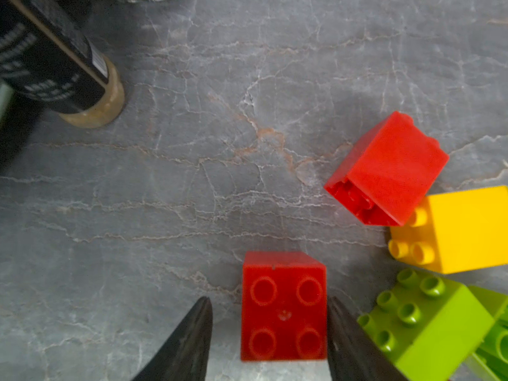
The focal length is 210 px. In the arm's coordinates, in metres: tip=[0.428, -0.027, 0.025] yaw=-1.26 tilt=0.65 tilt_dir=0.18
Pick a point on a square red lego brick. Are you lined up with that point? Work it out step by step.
Square red lego brick: pixel (284, 306)
Spot straight below the gripper: (265, 312)
Gap right in the picture ~ 0.005 m
Gap up in the picture ~ 0.008 m
Picture right, in the arm's axes = (cos(yaw), sin(yaw)) = (cos(-1.26), sin(-1.26)) = (0.306, -0.952)
Picture up, in the arm's axes = (-sin(yaw), cos(yaw)) = (0.952, 0.306)
Move = gap right * picture right + gap up * picture up = 0.005 * (0.306, -0.952) + 0.008 * (0.952, 0.306) = (0.009, -0.002) m
Goal = tip + move = (0.428, -0.027) + (0.009, -0.002) = (0.437, -0.029) m
Distance to move = sqrt(0.009**2 + (-0.002)**2) = 0.009 m
Lined up (within 0.02 m)? 0.009 < 0.02, so yes
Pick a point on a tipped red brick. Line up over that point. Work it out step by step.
Tipped red brick: pixel (391, 168)
Spot straight below the gripper: (265, 312)
Gap right in the picture ~ 0.054 m
Gap up in the picture ~ 0.058 m
Picture right, in the arm's axes = (cos(yaw), sin(yaw)) = (cos(-1.26), sin(-1.26)) = (0.306, -0.952)
Picture up, in the arm's axes = (-sin(yaw), cos(yaw)) = (0.952, 0.306)
Move = gap right * picture right + gap up * picture up = 0.054 * (0.306, -0.952) + 0.058 * (0.952, 0.306) = (0.072, -0.034) m
Goal = tip + move = (0.428, -0.027) + (0.072, -0.034) = (0.500, -0.061) m
Distance to move = sqrt(0.072**2 + (-0.034)**2) = 0.080 m
Lined up already (within 0.02 m)? 0.080 >= 0.02, so no
